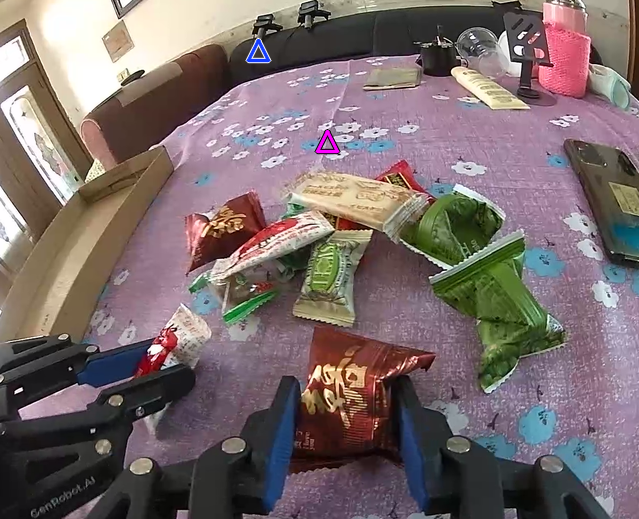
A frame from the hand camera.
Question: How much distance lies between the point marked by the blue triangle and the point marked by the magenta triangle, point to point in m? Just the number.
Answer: 1.495

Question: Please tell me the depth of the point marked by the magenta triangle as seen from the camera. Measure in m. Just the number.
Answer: 0.313

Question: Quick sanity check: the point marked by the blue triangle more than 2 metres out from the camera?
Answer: nope

